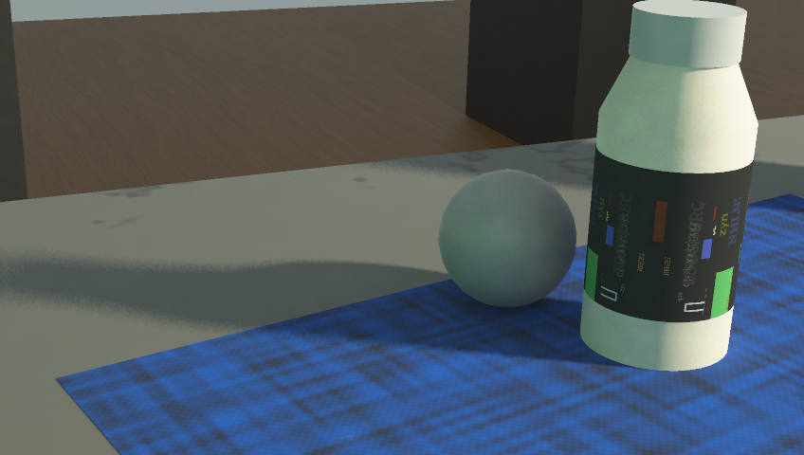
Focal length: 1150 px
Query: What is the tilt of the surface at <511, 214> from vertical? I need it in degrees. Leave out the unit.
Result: 40
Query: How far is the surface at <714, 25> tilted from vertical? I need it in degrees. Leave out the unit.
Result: 0
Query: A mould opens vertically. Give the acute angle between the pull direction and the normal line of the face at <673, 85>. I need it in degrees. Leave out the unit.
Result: 66
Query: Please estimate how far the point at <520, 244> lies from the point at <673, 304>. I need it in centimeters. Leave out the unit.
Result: 4.8
